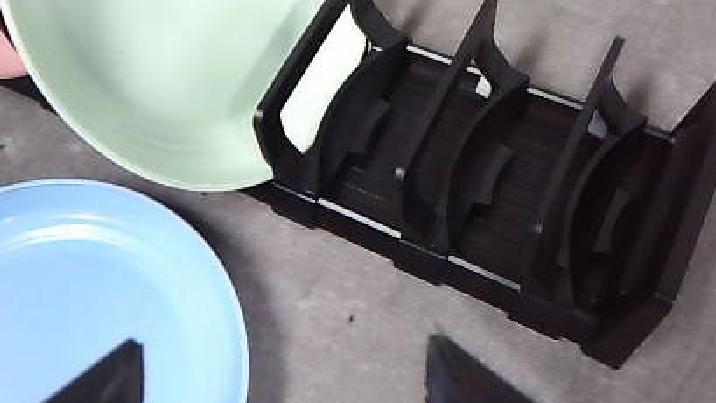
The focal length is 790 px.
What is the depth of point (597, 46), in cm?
42.9
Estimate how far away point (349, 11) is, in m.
0.405
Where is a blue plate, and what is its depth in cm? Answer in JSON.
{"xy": [23, 282], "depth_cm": 39.0}
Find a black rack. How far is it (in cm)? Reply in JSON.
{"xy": [505, 186], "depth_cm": 38.9}
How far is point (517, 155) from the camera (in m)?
0.396
